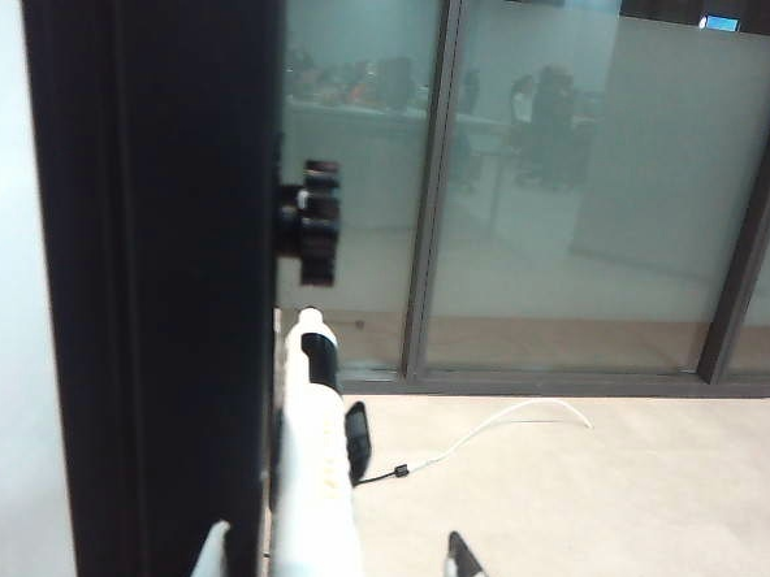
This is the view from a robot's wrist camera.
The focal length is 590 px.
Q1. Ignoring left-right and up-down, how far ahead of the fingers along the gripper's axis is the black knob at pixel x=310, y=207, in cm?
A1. 2.9

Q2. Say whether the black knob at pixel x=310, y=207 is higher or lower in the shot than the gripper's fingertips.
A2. higher

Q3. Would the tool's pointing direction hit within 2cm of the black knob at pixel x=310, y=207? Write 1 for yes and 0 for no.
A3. 0

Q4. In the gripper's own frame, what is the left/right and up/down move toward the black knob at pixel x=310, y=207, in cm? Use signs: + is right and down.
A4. [-0.5, -4.6]

